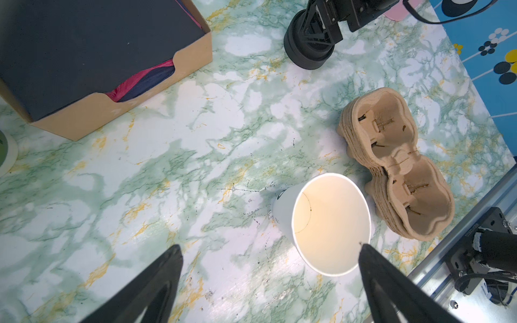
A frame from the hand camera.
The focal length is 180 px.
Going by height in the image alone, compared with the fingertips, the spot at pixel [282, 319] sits lower.
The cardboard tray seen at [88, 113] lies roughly 24.4 cm from the fingertips.
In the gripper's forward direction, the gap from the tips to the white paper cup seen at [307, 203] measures 16.0 cm.
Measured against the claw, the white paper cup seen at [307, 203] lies right.
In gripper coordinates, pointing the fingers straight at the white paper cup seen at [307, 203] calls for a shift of 6.5 cm to the right and 11.1 cm down.
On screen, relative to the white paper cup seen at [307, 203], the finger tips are lower.
